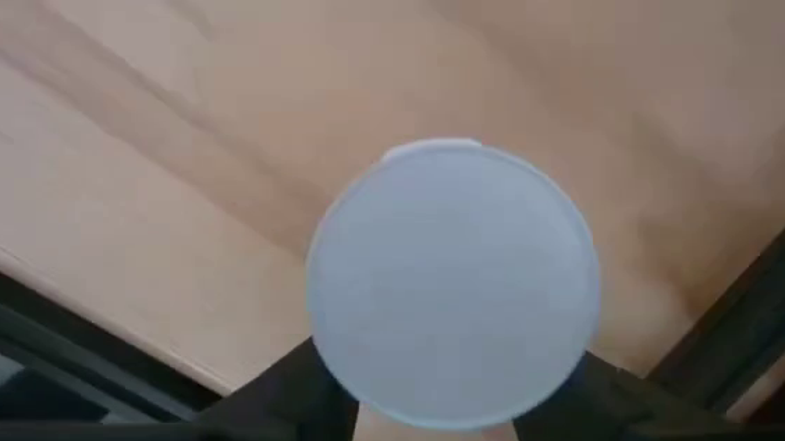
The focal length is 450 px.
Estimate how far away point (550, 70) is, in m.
0.16
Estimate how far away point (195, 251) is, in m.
0.18
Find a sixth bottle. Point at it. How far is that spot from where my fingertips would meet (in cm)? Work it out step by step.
Where the fingertips would meet: pixel (433, 325), depth ~ 10.9 cm
Sixth bottle: pixel (451, 283), depth ~ 6.4 cm
Ahead = object depth - fingertip depth = 6.4 - 10.9 = -4.5 cm
Right of the fingertips ~ -0.2 cm
Down from the fingertips ~ -1.4 cm
Distance = sqrt(ahead**2 + right**2 + down**2) = sqrt((-4.5)**2 + (-0.2)**2 + (-1.4)**2) = 4.7 cm
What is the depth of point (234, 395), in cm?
6.4
